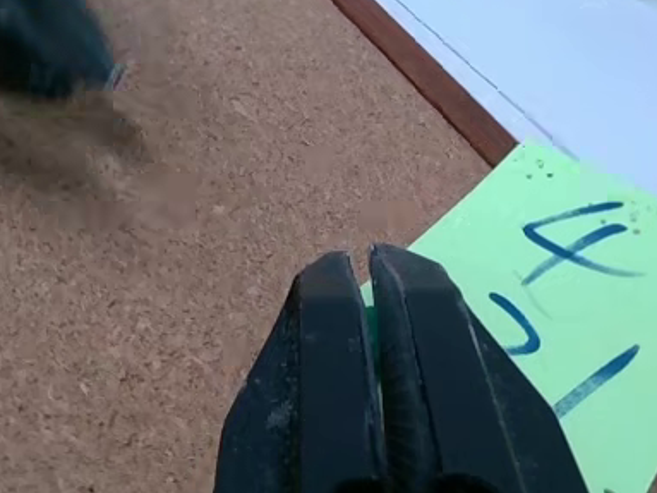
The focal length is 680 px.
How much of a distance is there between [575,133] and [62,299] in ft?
0.706

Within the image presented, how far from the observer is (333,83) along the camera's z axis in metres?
0.243

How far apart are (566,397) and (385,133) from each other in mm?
132

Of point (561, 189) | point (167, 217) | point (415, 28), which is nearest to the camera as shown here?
point (561, 189)

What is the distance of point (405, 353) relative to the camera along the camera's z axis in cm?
7.4

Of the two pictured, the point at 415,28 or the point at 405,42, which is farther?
the point at 415,28

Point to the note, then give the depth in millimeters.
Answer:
(580, 306), 134 millimeters

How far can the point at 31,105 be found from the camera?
201 millimetres

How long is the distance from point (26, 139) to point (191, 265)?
0.064 m

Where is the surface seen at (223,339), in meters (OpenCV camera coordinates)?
(-0.026, 0.023, 0.167)

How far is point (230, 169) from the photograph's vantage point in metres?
0.204

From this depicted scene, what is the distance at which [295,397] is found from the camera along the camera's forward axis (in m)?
0.069

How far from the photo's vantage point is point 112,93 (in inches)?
8.37

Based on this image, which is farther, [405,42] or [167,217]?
[405,42]

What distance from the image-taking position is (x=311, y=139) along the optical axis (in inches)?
8.68

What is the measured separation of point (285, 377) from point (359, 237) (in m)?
0.127

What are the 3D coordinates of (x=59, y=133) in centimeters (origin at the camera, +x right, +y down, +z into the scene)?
(-8.1, -3.4, 19.7)

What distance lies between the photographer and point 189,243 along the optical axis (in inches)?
7.20
